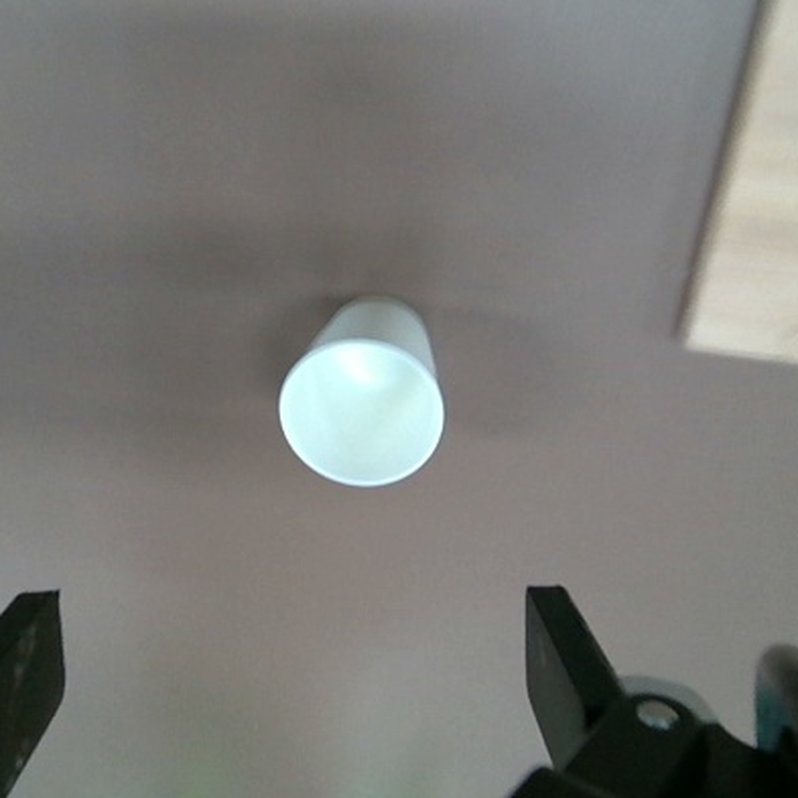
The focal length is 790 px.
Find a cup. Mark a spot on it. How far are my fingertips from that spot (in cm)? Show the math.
Where the fingertips would meet: pixel (294, 599), depth ≈ 16.4 cm
Cup: pixel (384, 433), depth ≈ 39.9 cm
Forward = object depth - fingertip depth = 39.9 - 16.4 = 23.5 cm
Right of the fingertips ≈ 3.0 cm
Down from the fingertips ≈ 0.1 cm
Total distance = √(forward² + right² + down²) = √(23.5² + 3.0² + 0.1²) = 23.7 cm
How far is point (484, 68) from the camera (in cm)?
37.6
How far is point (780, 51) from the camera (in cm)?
34.9
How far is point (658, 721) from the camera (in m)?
0.101
